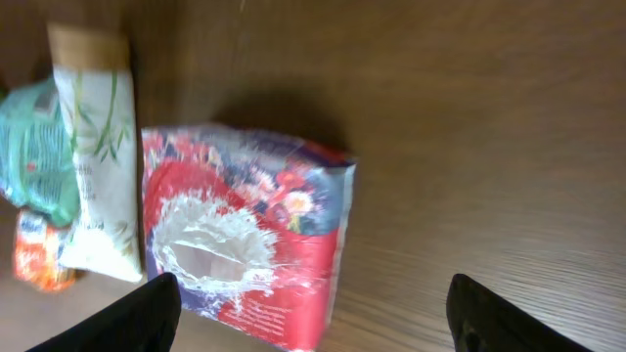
From the end effector fingertips to the thin green bag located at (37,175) it is 26.7cm.
